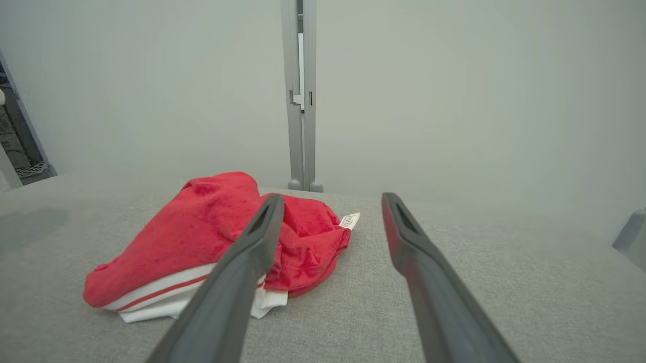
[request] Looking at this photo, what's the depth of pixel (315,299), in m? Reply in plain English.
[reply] The image puts pixel (315,299) at a depth of 0.238 m.
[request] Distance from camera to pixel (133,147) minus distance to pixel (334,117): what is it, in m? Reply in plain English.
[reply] The additional distance from the camera to pixel (133,147), beyond pixel (334,117), is 0.154 m.
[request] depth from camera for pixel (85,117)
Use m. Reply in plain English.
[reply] Pixel (85,117) has a depth from the camera of 0.818 m.
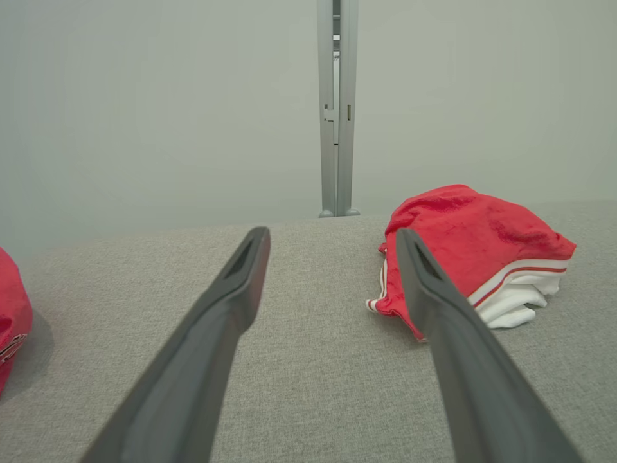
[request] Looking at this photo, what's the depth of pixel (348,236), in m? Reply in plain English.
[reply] The image puts pixel (348,236) at a depth of 0.432 m.
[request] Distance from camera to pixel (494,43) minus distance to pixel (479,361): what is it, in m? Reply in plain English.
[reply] The additional distance from the camera to pixel (494,43), beyond pixel (479,361), is 0.612 m.
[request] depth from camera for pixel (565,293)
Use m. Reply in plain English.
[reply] Pixel (565,293) has a depth from the camera of 0.306 m.
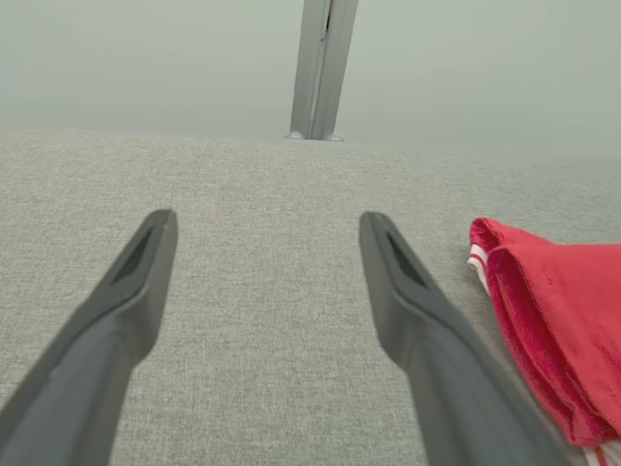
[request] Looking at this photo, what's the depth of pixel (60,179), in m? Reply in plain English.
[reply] The image puts pixel (60,179) at a depth of 0.334 m.
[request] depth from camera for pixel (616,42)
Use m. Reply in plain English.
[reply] Pixel (616,42) has a depth from the camera of 0.781 m.
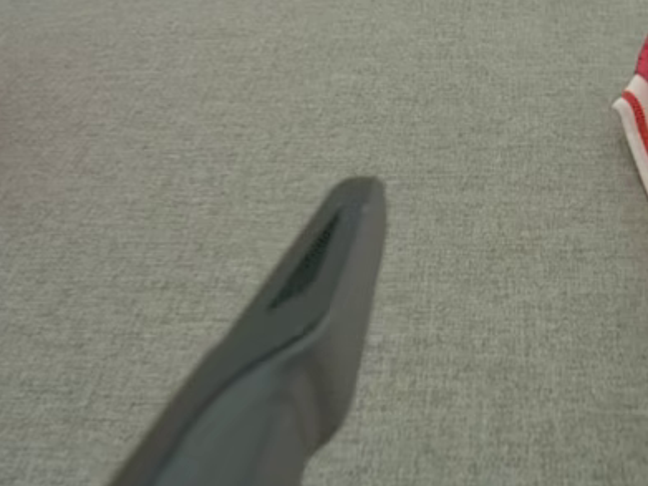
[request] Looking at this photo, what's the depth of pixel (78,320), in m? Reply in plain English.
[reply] The image puts pixel (78,320) at a depth of 0.243 m.
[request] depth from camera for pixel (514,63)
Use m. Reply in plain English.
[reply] Pixel (514,63) has a depth from the camera of 0.292 m.
